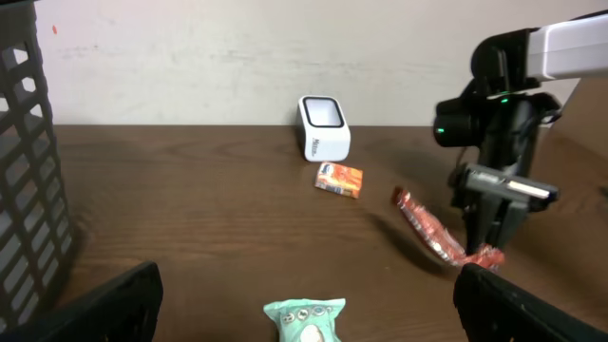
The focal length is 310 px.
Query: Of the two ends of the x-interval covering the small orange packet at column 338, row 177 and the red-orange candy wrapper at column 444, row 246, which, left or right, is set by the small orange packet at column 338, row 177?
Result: Left
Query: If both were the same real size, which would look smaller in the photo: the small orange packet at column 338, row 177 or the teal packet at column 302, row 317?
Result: The small orange packet
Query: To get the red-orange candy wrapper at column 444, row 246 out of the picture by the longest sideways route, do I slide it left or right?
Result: Left
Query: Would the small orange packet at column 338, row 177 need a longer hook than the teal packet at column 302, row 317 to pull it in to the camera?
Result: Yes
